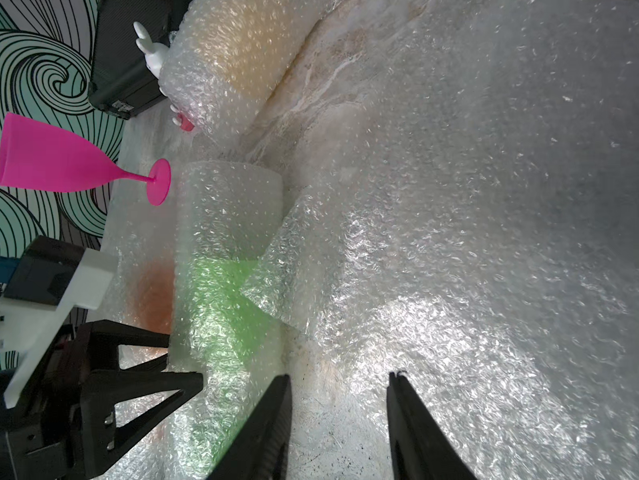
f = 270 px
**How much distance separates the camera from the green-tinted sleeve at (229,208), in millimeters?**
252 mm

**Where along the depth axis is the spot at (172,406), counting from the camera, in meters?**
0.227 m

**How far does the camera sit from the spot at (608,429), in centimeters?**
14.5 cm

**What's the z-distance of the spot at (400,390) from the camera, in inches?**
3.3 in

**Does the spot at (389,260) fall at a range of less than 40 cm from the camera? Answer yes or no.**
Yes

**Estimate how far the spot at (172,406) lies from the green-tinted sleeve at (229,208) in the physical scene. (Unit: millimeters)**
160 mm

